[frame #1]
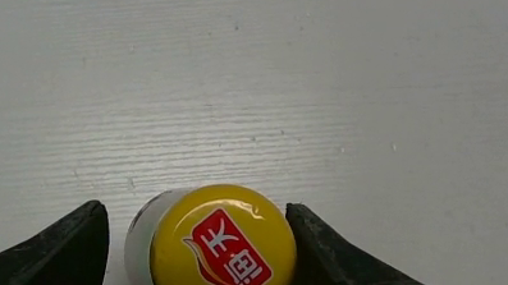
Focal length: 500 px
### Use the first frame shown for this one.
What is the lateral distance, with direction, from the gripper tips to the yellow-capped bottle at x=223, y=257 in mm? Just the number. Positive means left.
-8

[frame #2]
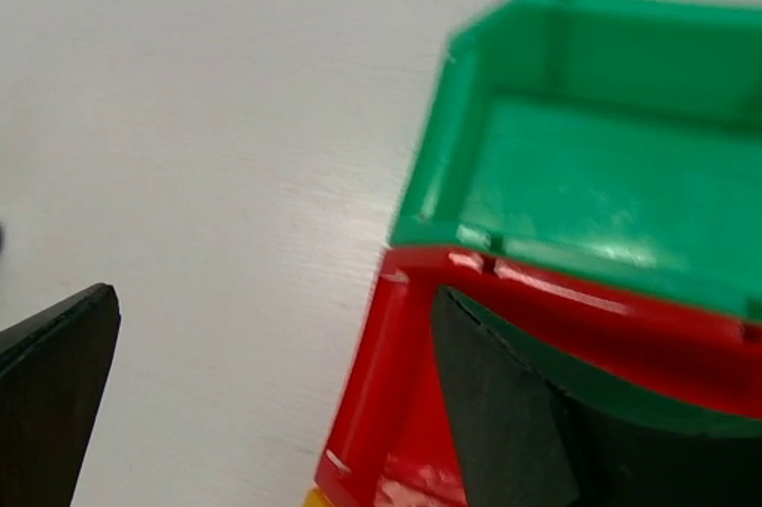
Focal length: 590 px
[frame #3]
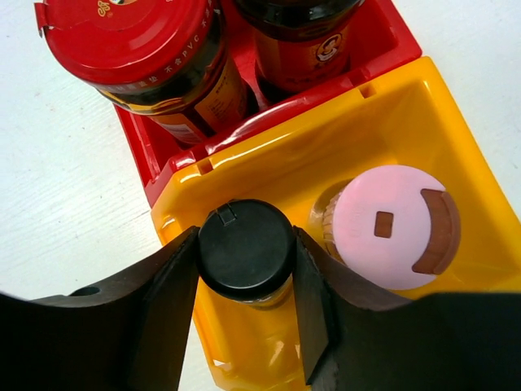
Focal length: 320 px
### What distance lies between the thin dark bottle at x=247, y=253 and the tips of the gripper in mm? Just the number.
24

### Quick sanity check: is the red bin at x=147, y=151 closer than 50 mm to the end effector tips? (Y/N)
N

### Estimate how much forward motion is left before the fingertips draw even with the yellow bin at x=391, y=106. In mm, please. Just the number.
66

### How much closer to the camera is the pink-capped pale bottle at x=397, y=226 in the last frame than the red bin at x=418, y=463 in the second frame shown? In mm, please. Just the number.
177

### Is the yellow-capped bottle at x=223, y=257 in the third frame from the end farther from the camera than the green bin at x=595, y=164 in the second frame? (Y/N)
N

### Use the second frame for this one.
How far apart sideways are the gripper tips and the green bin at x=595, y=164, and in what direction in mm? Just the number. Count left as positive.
-160

